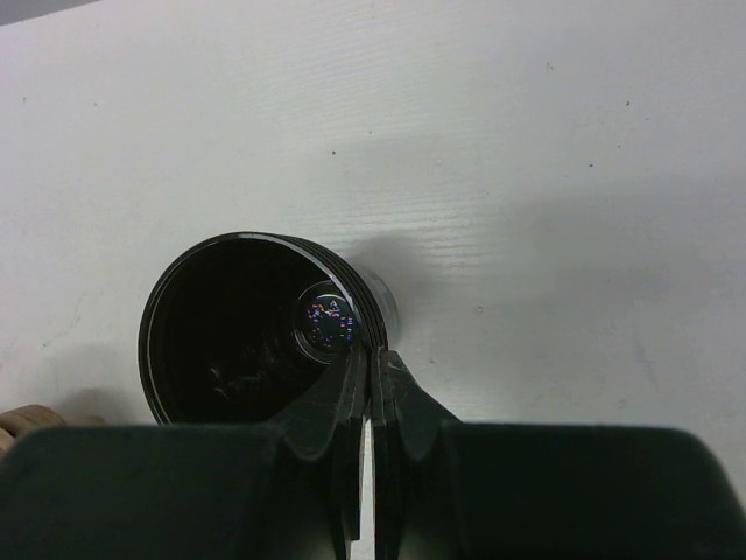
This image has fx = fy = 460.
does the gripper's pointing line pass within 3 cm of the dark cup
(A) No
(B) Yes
A
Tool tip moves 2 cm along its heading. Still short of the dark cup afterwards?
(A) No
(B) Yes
B
